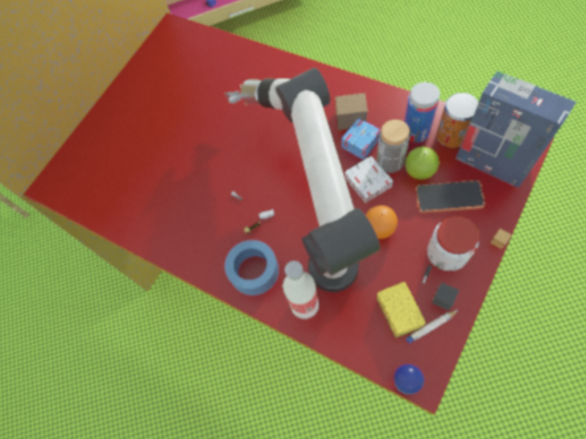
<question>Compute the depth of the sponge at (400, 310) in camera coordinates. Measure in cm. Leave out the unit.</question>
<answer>92.6</answer>
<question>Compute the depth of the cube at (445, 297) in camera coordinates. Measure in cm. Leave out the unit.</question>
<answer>93.1</answer>
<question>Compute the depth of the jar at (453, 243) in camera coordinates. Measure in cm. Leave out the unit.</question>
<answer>91.3</answer>
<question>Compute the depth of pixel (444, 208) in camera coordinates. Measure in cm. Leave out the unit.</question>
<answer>104.9</answer>
